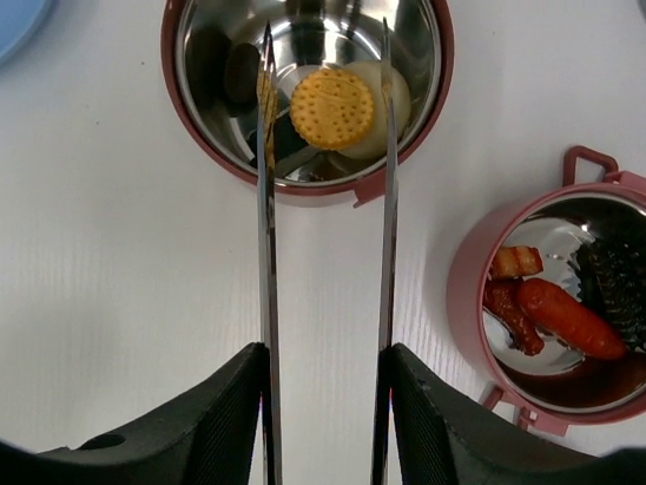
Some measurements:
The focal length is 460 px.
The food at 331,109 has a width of forty-eight millimetres.
